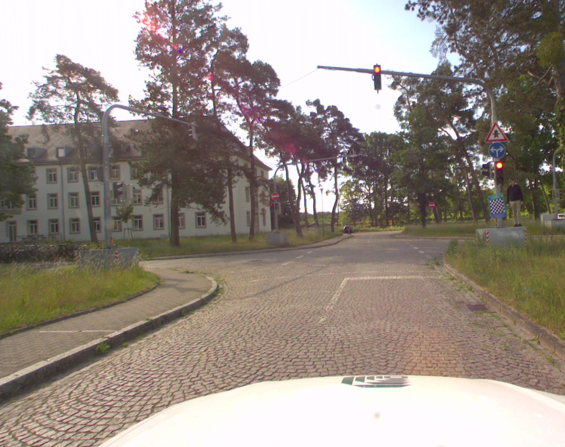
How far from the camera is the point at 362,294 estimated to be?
8.57 metres

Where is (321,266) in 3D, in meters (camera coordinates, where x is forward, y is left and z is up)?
(15.32, -1.57, -1.60)

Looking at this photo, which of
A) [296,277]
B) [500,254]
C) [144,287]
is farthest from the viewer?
[296,277]

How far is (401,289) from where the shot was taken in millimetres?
8938

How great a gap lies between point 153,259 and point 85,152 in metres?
31.8

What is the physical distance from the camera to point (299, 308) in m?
7.63

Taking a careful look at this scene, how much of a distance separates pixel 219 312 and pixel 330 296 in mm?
2207

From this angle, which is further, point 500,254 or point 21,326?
point 500,254

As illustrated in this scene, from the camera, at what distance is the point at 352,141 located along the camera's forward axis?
2170 inches

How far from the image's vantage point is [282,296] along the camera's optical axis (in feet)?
30.3

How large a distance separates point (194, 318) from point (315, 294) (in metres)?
2.50

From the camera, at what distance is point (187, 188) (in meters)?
28.9

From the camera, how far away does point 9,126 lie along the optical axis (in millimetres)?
34221

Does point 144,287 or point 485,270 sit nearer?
point 485,270

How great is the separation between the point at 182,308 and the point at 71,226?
61191 millimetres

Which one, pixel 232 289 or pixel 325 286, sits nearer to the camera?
pixel 325 286

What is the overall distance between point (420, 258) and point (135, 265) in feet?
33.3

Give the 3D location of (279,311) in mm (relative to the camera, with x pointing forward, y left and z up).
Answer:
(7562, -14, -1579)

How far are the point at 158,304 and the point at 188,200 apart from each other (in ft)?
65.4

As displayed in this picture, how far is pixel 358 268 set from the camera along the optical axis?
45.1 ft

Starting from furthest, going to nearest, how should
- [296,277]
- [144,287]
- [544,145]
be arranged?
[544,145]
[296,277]
[144,287]

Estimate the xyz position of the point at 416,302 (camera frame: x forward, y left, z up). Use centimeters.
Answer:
(738, -257, -148)

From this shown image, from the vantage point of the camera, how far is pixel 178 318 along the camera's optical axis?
27.7 ft
